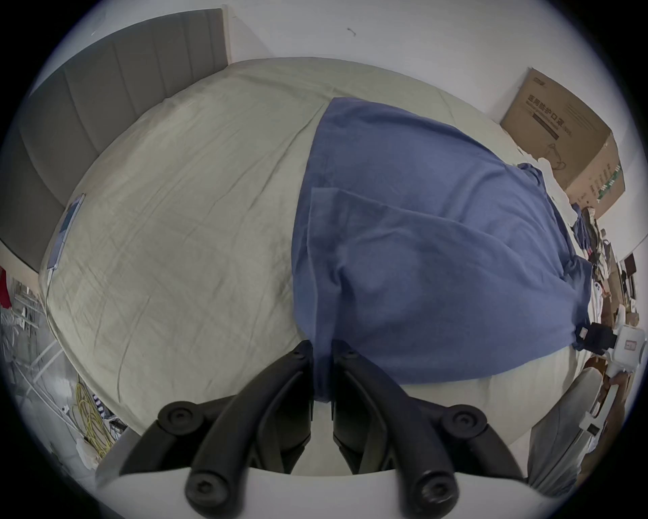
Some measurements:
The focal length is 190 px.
From where the camera sits, does the surface at (206, 140) lie nearer than the surface at (367, 205)? (yes/no)
Answer: no
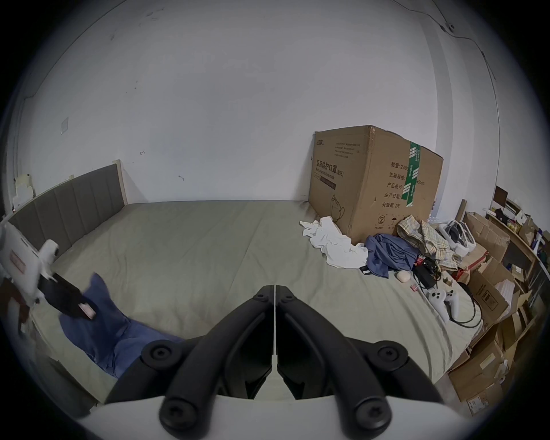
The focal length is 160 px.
From where the camera sits, does the surface at (275, 125) lie nearer than the surface at (242, 301)? (yes/no)
Answer: no
